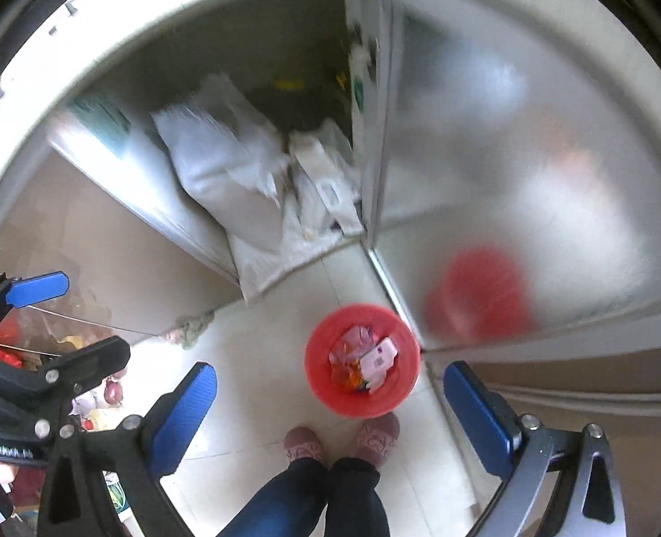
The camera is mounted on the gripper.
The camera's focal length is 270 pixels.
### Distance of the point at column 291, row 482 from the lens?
Around 43.5 centimeters.

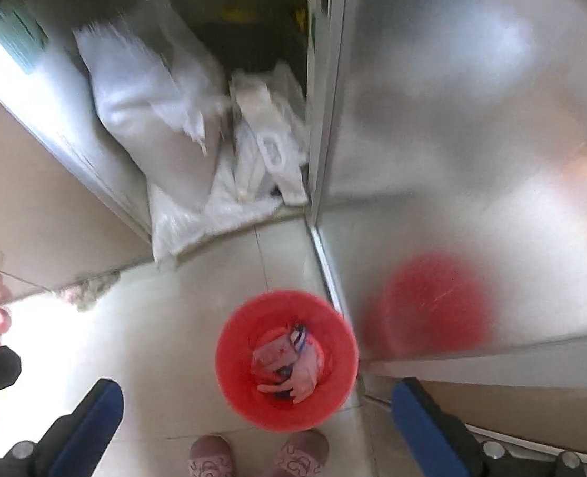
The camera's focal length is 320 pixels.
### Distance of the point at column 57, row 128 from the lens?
Around 32.0 centimeters.

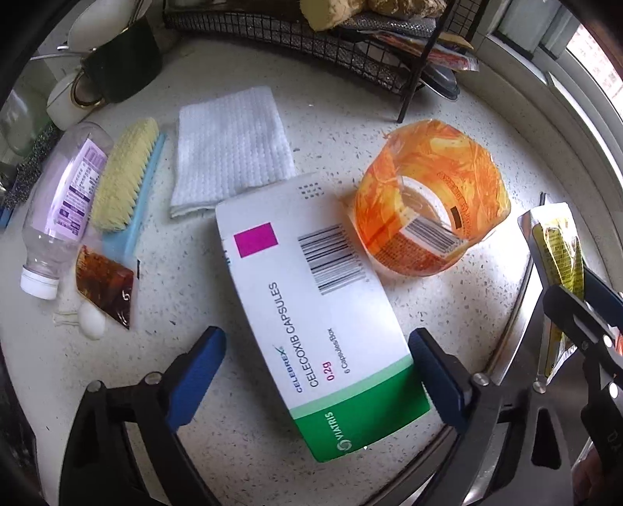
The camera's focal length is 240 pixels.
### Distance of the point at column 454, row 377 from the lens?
Around 6.1 centimeters.

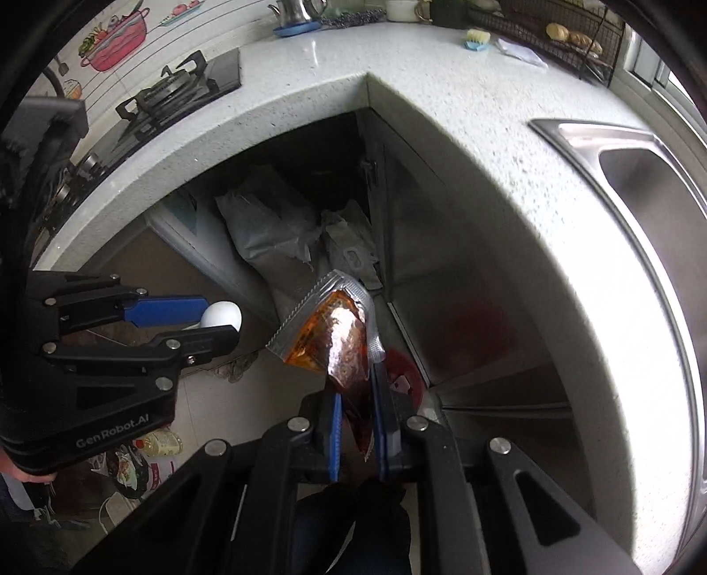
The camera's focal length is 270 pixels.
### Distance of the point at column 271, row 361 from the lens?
Around 91.7 centimeters.

